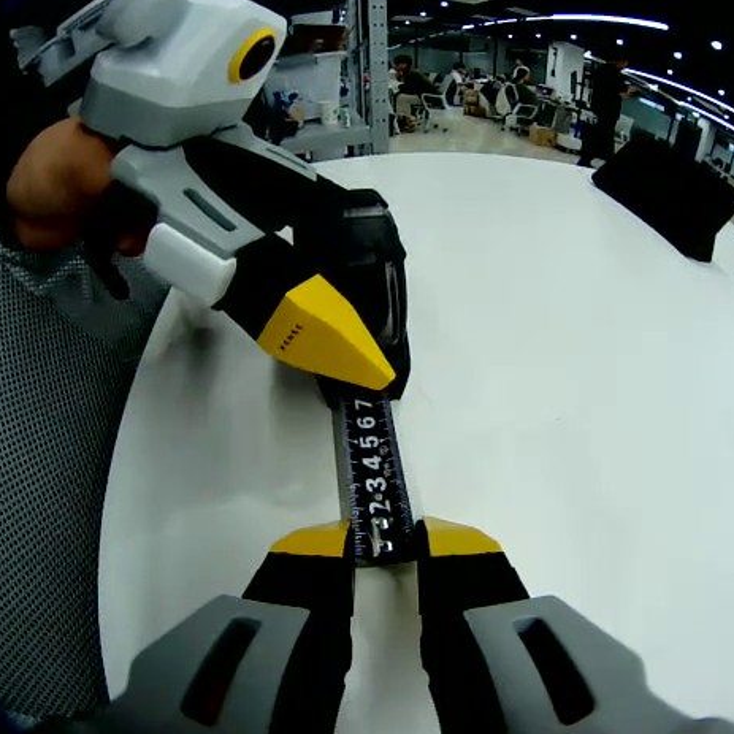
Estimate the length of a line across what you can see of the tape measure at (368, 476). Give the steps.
Actual span ~ 2.4 cm
Edges: (342, 481), (401, 470)
Apparent span = sqrt((401 - 342)**2 + (481 - 470)**2) = 60 px
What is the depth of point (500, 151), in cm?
294.2
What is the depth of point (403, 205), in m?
0.314
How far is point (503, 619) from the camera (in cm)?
5.0
